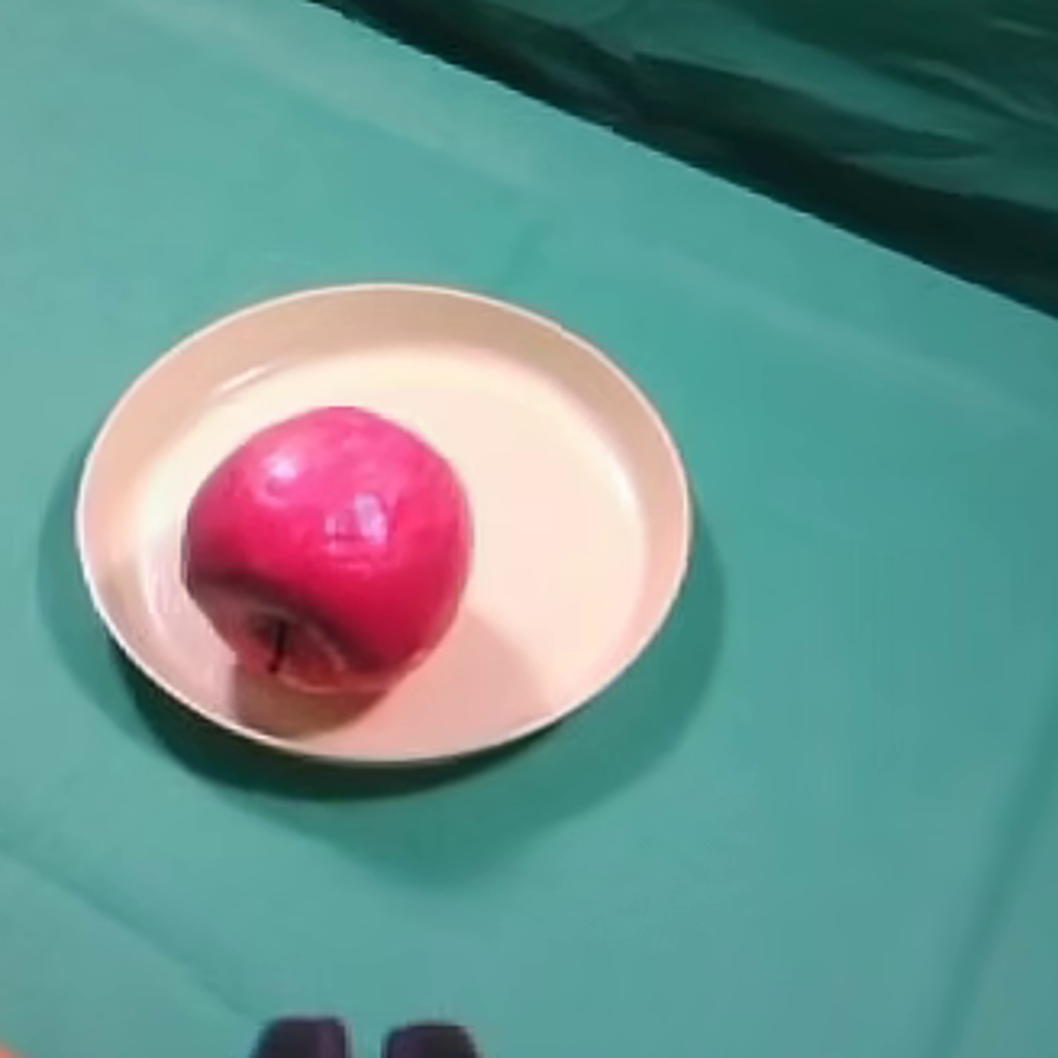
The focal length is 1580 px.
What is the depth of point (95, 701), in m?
0.477
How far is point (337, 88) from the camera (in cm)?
60.8
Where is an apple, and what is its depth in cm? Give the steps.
Location: (330, 530)
Opposite edges: (232, 650), (433, 450)
Size in pixels = sqrt((433 - 232)^2 + (650 - 450)^2) = 284 px
Actual size ≈ 7.8 cm
Depth = focal length * actual size / size in pixels = 1580 * 7.8 / 284 = 43.4 cm
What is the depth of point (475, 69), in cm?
63.2
